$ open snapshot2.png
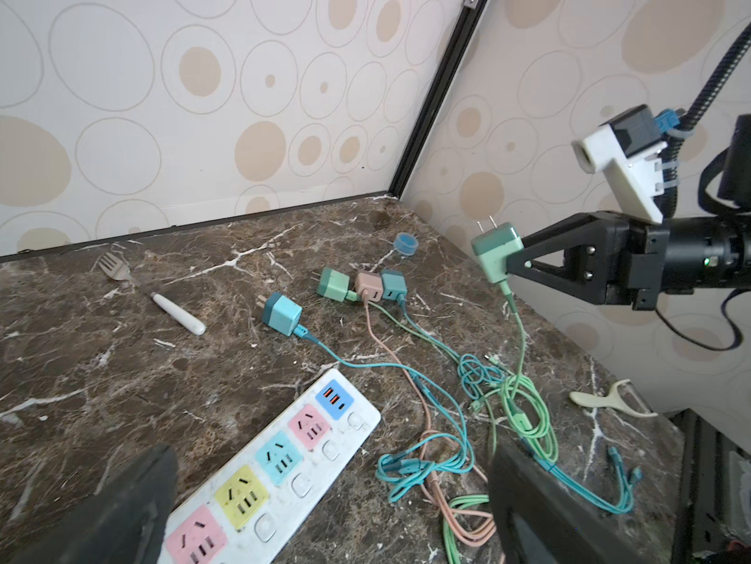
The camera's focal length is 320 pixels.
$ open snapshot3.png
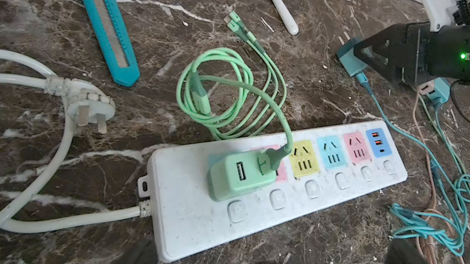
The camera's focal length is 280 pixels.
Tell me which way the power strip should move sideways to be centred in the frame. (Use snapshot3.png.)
left

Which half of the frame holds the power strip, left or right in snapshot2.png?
left

